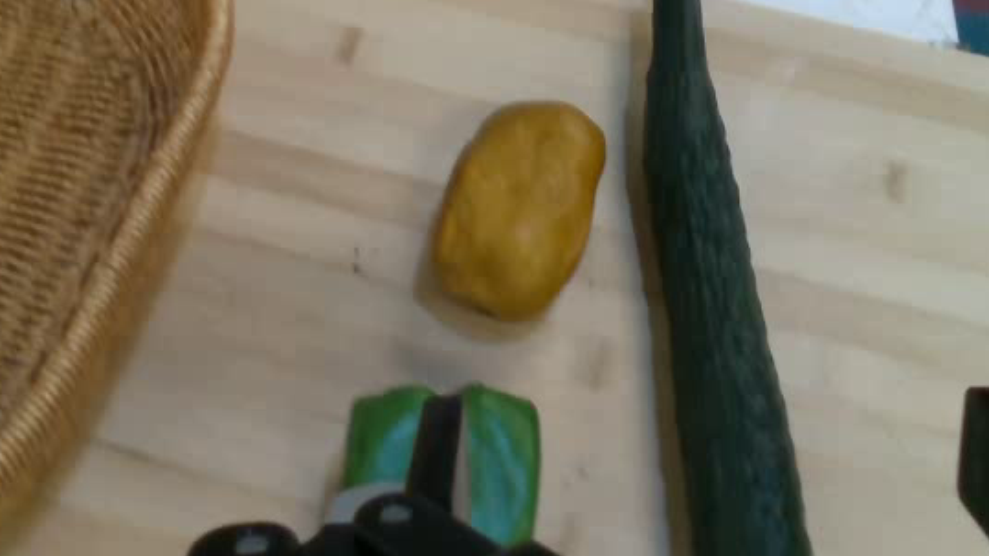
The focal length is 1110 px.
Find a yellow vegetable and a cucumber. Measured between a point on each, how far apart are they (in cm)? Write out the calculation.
Yellow vegetable: at (520, 200), depth ~ 40.6 cm
Cucumber: at (751, 545), depth ~ 35.9 cm
Offset in the image plane ~ 13.4 cm
Depth offset = 40.6 - 35.9 = 4.7 cm
Distance = sqrt(offset in the image plane**2 + depth offset**2) = sqrt(13.4**2 + 4.7**2) = 14.2 cm
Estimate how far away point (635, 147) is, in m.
0.482
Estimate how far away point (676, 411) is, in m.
0.406
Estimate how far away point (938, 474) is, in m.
0.416
